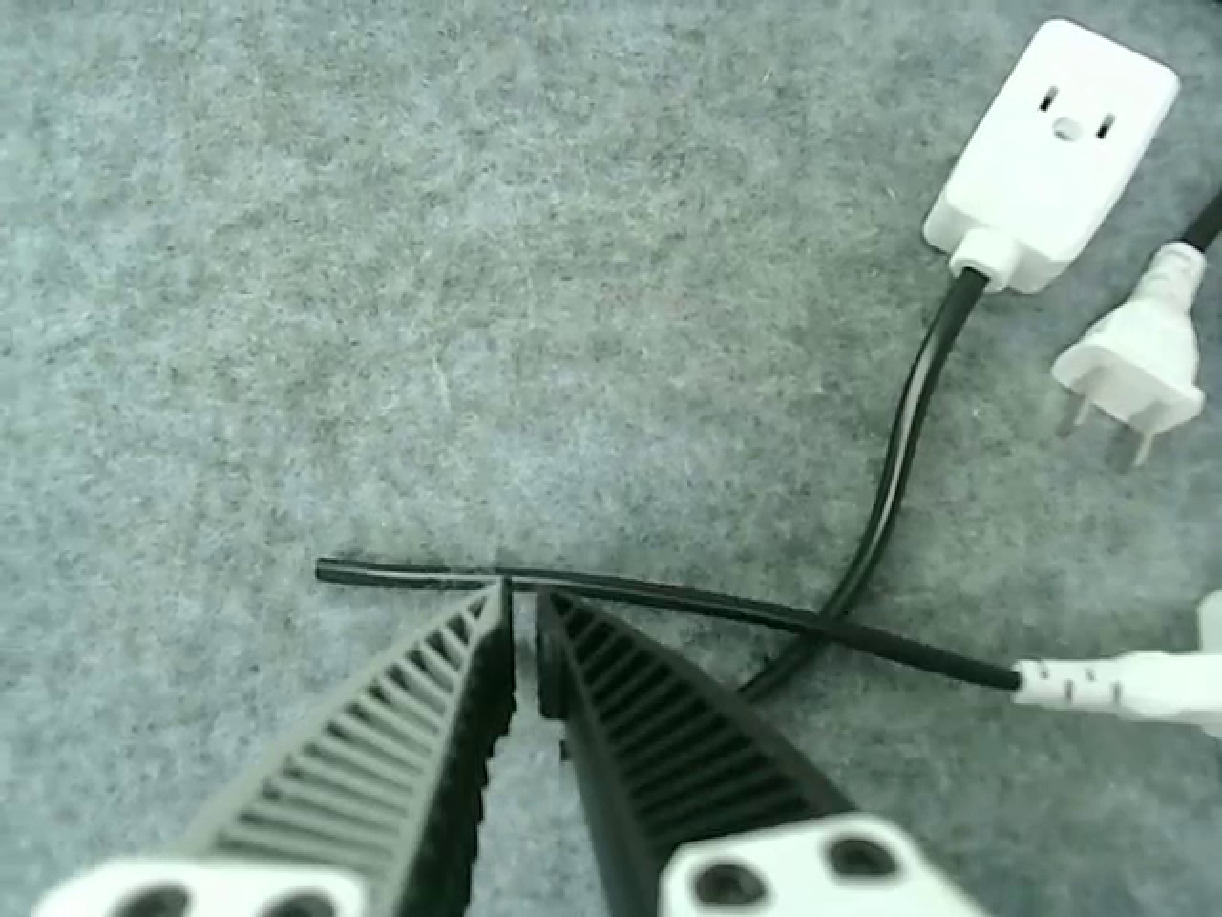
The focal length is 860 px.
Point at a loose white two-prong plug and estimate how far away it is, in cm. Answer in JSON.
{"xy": [1137, 365], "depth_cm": 16.0}
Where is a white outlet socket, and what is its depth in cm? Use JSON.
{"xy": [1051, 125], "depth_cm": 16.8}
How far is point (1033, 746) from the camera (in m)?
0.155
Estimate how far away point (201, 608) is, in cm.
16.5
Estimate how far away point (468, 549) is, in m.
0.167
